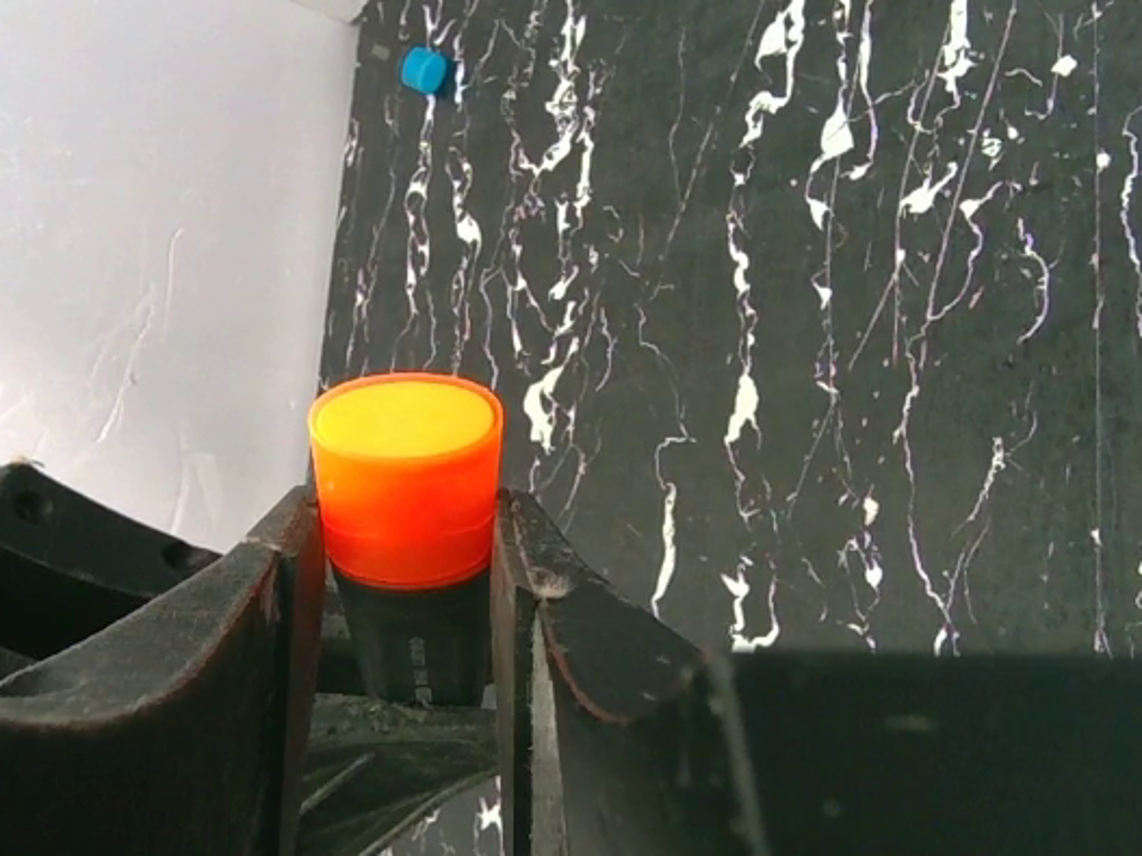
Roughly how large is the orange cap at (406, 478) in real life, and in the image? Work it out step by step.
Physical size ≈ 3.3 cm
Edge pixels: (406, 373), (406, 588)
Size in the image = 588 - 373 = 215 px
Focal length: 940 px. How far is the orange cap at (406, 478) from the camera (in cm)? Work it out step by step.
Depth = focal length × physical size / size in the image = 940 × 3.3 / 215 = 14.4 cm
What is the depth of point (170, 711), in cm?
7.3
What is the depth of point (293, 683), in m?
0.13
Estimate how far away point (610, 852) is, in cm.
6.1
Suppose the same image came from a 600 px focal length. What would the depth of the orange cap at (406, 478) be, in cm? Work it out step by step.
Depth = focal length × physical size / size in the image = 600 × 3.3 / 215 = 9.2 cm
